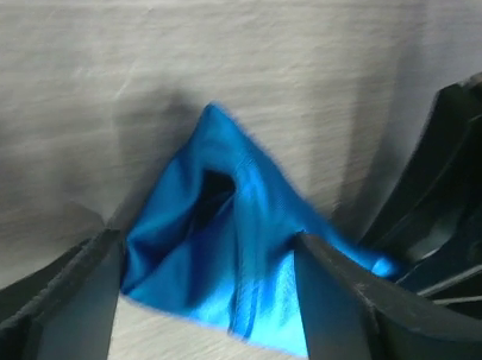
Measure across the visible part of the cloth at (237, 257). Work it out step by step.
Real size ≈ 5.5 cm
Edges: (183, 317), (296, 193)
Size in the image = √((296 - 183)² + (317 - 193)²) = 168 px
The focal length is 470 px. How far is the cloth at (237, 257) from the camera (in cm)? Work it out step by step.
Depth = focal length · real size / size in the image = 470 · 5.5 / 168 = 15.4 cm
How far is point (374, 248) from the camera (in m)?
0.221
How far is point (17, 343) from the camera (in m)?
0.069
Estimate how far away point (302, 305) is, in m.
0.132
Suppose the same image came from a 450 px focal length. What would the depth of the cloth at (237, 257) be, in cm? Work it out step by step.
Depth = focal length · real size / size in the image = 450 · 5.5 / 168 = 14.7 cm
